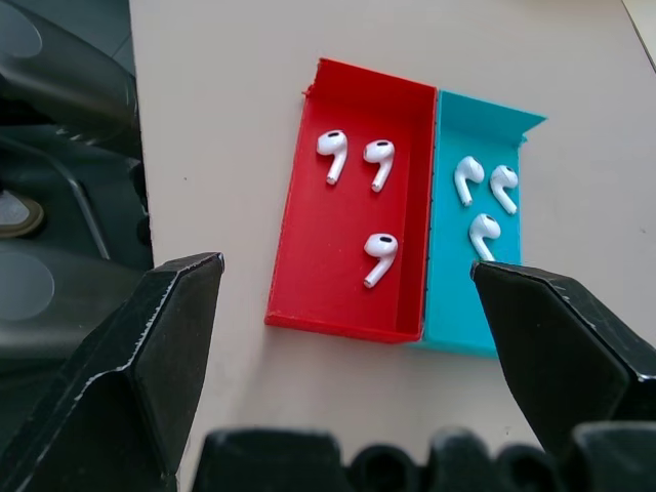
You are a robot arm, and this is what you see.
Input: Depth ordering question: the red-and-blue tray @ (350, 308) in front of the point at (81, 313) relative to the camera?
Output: yep
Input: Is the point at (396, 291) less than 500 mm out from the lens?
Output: yep
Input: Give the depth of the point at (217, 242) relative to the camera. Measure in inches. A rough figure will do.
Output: It's about 9 in away.
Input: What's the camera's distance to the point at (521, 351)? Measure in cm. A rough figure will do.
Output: Somewhere near 8 cm.
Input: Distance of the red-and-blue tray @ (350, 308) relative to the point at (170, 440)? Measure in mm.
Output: About 158 mm, straight-line.
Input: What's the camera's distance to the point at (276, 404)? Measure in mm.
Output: About 198 mm from the camera.
